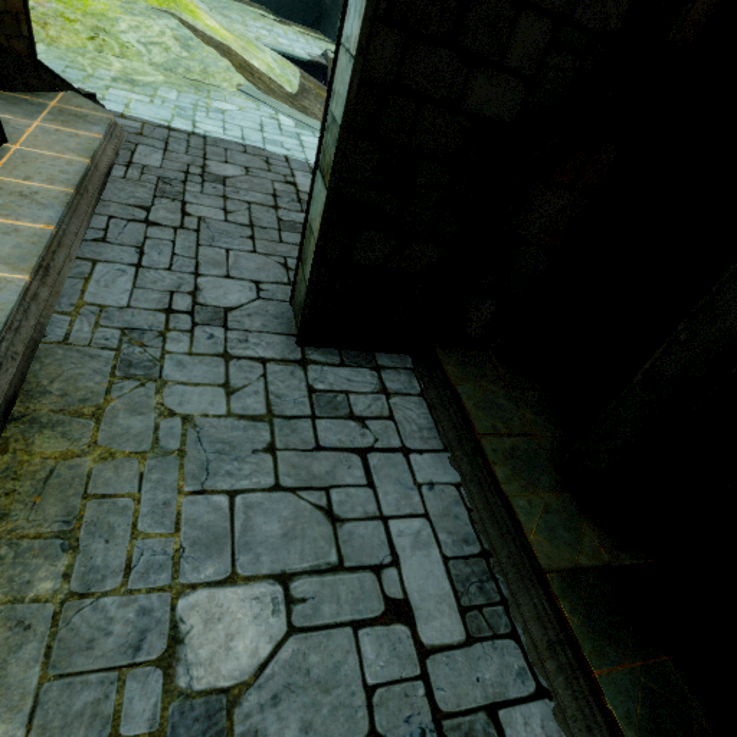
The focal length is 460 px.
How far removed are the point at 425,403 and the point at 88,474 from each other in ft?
11.7

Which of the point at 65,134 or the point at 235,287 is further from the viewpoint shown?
the point at 65,134

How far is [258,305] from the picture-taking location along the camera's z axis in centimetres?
627

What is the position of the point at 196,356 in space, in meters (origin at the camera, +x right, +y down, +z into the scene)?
(-1.92, -0.11, 5.22)

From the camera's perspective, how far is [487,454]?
4.83 metres

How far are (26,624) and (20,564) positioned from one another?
0.43 meters

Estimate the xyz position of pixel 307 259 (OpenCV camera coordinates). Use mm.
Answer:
(-724, -1272, 5640)

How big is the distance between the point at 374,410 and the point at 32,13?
1487 centimetres

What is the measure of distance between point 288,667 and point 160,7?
19228 millimetres

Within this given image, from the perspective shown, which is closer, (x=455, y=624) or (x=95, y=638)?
(x=95, y=638)

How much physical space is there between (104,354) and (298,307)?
7.41 feet

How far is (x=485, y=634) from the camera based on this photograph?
363 cm

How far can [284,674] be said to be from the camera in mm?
3046

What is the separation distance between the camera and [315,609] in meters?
3.43

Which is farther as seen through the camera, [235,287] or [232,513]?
[235,287]

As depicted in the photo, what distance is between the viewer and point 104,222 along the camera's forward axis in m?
6.78

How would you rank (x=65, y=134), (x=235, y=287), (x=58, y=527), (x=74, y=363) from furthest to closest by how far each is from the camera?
(x=65, y=134) → (x=235, y=287) → (x=74, y=363) → (x=58, y=527)

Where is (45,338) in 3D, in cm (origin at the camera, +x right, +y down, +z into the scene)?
(-330, -28, 482)

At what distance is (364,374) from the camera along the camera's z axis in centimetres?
577

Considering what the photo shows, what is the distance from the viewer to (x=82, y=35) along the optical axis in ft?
43.0

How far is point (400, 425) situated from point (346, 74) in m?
3.47

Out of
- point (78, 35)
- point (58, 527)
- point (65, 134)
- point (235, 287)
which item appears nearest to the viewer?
point (58, 527)

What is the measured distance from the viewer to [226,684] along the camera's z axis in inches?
115
